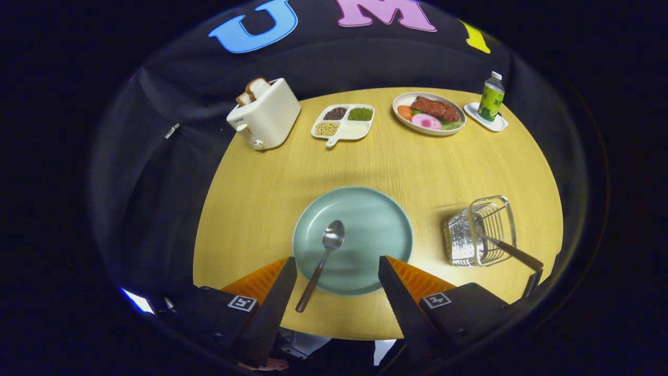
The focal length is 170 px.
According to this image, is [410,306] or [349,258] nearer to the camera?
[410,306]

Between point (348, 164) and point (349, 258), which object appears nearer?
point (349, 258)

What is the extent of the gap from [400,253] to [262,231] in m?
0.28

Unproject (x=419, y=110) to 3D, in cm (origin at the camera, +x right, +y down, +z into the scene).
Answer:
(21.8, -25.6, 36.6)

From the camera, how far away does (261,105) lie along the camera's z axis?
0.33 metres

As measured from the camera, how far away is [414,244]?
0.773 ft

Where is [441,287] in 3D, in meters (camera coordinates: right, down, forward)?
(0.067, 0.068, 0.079)

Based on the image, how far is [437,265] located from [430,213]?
0.11 metres

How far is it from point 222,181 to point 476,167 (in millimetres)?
696

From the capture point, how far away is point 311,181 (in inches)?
14.37

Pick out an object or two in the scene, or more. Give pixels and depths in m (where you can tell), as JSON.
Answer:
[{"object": "green bottle", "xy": [491, 98]}, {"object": "wire cutlery holder", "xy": [477, 232]}, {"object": "white toaster", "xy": [266, 116], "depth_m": 0.356}, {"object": "fork", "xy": [514, 254]}, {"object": "spoon", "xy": [324, 256], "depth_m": 0.274}, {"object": "pale green plate", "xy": [376, 219], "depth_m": 0.287}]

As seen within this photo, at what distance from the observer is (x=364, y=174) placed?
1.119 feet

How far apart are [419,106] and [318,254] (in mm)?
477

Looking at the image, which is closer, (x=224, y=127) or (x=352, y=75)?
(x=352, y=75)

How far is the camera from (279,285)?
95mm

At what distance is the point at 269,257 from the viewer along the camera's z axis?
1.009 ft

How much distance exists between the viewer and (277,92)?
37.4cm

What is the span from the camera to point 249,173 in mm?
432
